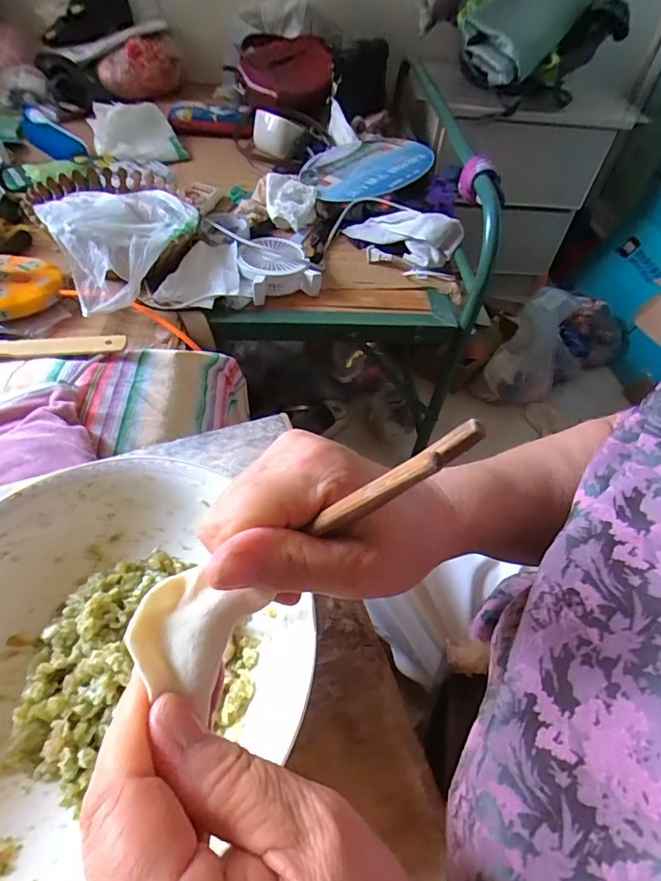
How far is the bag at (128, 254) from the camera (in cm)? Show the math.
Opposite edges: (36, 216), (199, 216)
Actual size ≈ 24.8 cm
Size in the image = 199 − 36 = 163 px
Focal length ≈ 470 px
Depth = focal length × actual size / size in the image = 470 × 24.8 / 163 = 71.5 cm
